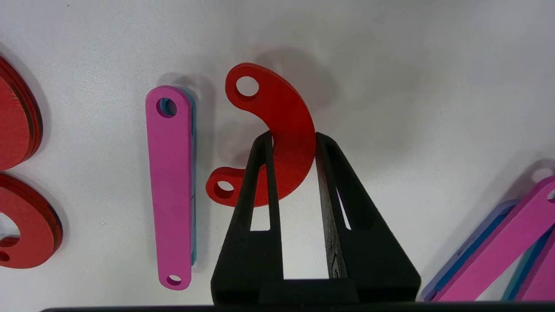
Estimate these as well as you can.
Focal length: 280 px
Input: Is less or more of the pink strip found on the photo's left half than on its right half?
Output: More
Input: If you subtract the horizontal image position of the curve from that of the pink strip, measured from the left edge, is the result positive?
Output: No
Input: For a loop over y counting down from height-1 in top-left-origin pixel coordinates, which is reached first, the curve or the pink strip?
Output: The pink strip
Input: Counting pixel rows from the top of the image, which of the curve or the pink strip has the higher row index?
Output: The pink strip
